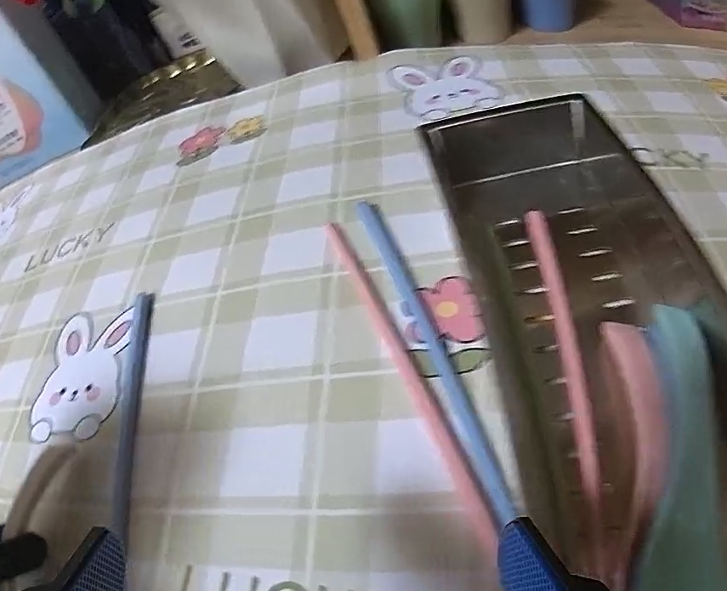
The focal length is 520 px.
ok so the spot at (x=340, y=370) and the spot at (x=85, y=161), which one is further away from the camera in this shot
the spot at (x=85, y=161)
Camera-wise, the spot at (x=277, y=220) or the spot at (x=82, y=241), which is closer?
the spot at (x=277, y=220)
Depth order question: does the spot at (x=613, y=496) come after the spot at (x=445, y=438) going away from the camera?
no
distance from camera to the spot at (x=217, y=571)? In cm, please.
roughly 17.8 centimetres
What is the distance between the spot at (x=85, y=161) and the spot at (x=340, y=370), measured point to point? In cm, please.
roughly 40.5 centimetres
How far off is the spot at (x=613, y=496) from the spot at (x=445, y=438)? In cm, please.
roughly 6.9 centimetres
